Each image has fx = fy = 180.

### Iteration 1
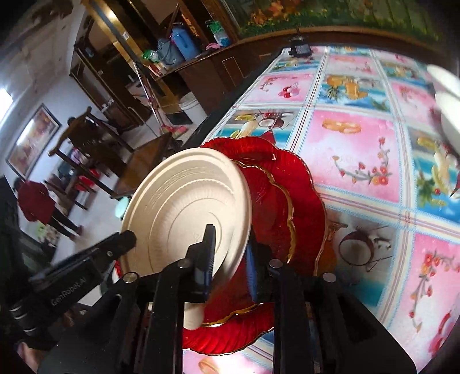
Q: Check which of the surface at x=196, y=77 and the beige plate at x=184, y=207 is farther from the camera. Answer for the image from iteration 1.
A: The surface at x=196, y=77

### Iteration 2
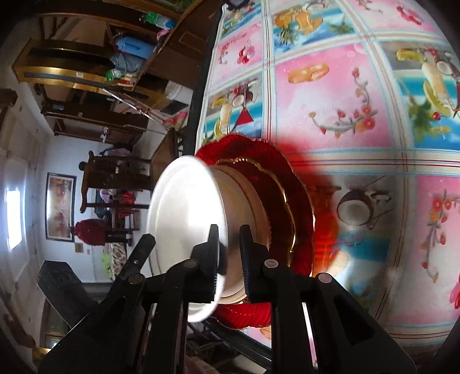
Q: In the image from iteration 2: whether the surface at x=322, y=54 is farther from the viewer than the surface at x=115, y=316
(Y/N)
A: Y
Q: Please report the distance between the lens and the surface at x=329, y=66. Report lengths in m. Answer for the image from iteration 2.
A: 0.134 m
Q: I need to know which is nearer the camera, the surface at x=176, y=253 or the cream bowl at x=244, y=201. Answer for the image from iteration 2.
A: The cream bowl at x=244, y=201
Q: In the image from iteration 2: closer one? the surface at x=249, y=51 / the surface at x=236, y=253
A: The surface at x=236, y=253
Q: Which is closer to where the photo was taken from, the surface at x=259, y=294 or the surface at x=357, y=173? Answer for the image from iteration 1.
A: The surface at x=259, y=294
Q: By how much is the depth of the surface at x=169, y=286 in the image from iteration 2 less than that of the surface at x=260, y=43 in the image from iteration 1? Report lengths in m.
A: 0.871 m
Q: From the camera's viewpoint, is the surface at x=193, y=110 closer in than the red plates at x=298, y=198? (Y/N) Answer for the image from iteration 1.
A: N
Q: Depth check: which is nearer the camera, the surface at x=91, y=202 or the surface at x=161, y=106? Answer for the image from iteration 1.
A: The surface at x=161, y=106
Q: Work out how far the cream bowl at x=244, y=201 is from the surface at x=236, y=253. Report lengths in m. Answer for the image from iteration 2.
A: 0.041 m
